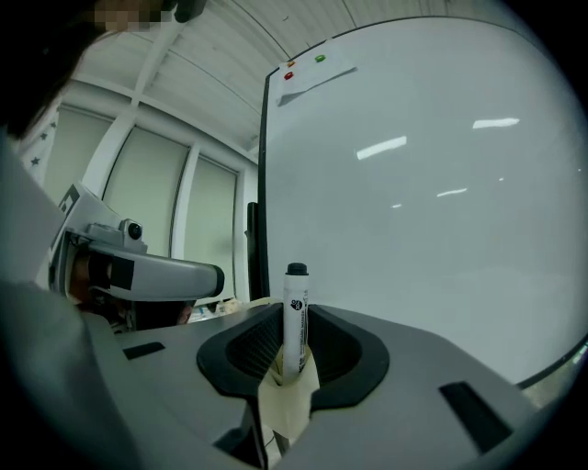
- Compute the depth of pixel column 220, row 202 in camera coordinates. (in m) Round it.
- about 1.8 meters
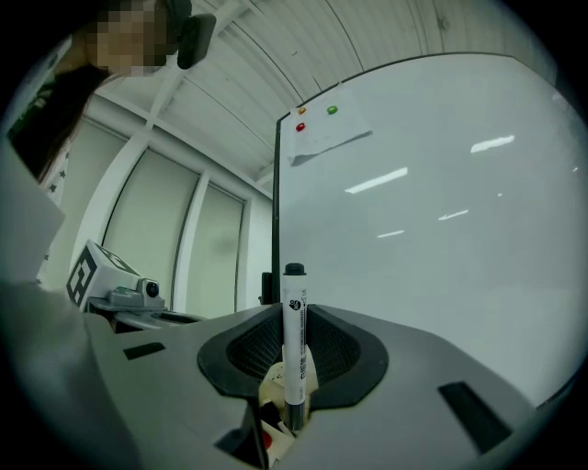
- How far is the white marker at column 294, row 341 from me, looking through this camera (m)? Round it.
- about 0.1 meters
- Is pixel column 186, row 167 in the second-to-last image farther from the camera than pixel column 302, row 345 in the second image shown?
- yep
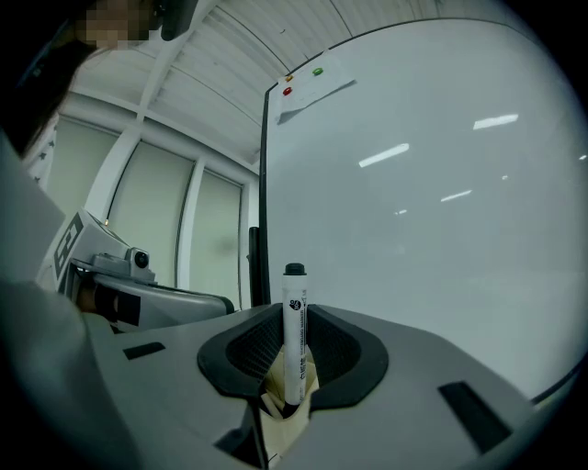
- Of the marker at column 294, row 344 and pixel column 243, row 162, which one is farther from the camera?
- pixel column 243, row 162
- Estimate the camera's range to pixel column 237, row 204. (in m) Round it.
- about 2.0 meters
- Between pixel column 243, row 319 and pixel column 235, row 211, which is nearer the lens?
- pixel column 243, row 319
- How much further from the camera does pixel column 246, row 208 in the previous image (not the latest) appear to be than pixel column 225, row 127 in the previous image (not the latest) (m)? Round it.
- about 0.9 meters
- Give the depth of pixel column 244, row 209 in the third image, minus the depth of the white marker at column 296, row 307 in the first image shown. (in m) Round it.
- 1.9 meters
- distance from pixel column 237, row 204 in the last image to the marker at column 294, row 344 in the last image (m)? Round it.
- about 2.2 meters
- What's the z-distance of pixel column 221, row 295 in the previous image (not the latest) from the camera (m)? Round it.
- about 1.7 meters
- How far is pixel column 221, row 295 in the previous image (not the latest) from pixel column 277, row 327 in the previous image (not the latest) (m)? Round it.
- about 2.1 meters
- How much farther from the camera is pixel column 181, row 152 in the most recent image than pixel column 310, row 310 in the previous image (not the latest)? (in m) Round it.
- 1.2 meters
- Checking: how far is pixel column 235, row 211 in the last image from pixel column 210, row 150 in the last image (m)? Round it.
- about 0.9 meters
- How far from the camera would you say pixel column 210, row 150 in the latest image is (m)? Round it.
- about 1.5 meters
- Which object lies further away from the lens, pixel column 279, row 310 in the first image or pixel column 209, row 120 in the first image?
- pixel column 209, row 120 in the first image
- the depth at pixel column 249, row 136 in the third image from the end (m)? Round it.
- about 1.7 meters
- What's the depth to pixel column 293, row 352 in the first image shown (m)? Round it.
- about 0.1 meters
